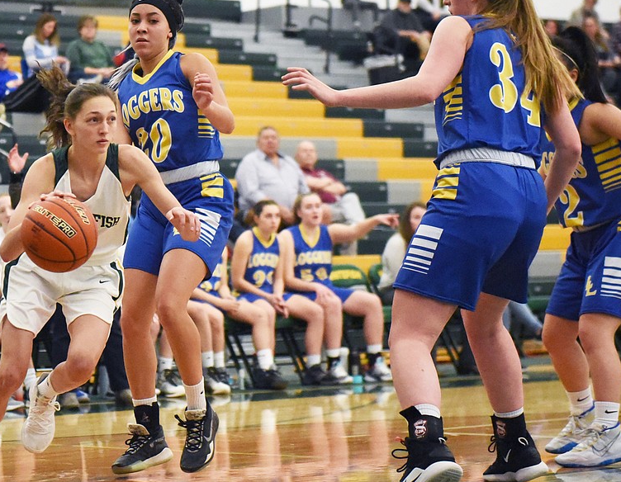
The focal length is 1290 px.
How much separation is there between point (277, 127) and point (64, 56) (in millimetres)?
2738

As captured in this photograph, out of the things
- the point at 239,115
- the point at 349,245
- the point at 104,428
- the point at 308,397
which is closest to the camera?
the point at 104,428

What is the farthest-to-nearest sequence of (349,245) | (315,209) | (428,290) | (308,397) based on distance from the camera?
(349,245) → (315,209) → (308,397) → (428,290)

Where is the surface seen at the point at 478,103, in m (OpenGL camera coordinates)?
(0.56, 0.46, -4.32)

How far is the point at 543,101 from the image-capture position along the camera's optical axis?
4.62 m

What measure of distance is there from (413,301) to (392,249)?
23.2 ft

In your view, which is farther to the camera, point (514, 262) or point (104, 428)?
point (104, 428)

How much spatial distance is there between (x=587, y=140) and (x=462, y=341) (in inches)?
245

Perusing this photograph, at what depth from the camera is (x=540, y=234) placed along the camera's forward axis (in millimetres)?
4496

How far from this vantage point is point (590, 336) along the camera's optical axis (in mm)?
5378

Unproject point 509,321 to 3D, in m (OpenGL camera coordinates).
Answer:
(1.82, -0.74, -11.89)

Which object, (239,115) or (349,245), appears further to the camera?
(239,115)

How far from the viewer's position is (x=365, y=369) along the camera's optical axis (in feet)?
38.6

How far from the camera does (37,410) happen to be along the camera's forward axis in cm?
509

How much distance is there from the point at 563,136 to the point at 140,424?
2119mm

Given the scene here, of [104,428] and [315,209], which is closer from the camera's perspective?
[104,428]

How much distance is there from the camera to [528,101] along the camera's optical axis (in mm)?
4449

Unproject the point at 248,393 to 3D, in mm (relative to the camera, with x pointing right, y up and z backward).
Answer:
(-471, -1164, -9870)

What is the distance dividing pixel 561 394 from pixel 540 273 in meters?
5.94

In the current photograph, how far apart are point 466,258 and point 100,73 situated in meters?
9.63

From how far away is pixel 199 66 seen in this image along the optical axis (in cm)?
540

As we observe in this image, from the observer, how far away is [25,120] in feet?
45.3

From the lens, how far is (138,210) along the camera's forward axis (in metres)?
5.51
